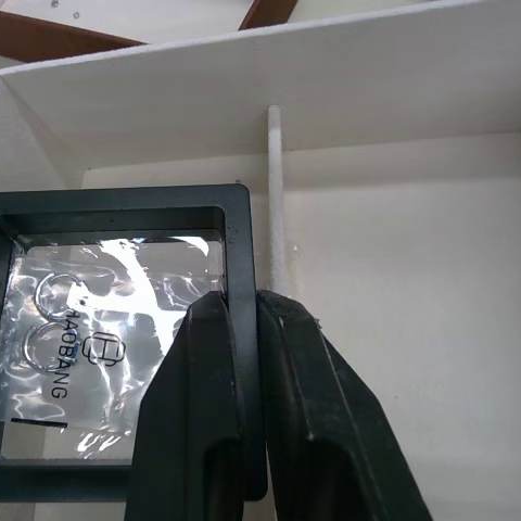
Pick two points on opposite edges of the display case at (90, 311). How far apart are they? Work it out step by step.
Physical size ≈ 6.5 cm
Edge pixels: (90, 190), (92, 500)
Apparent size = √((92 - 90)² + (500 - 190)²) = 310 px
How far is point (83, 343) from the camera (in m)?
0.101
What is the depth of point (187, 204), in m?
0.098
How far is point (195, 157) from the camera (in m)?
0.156
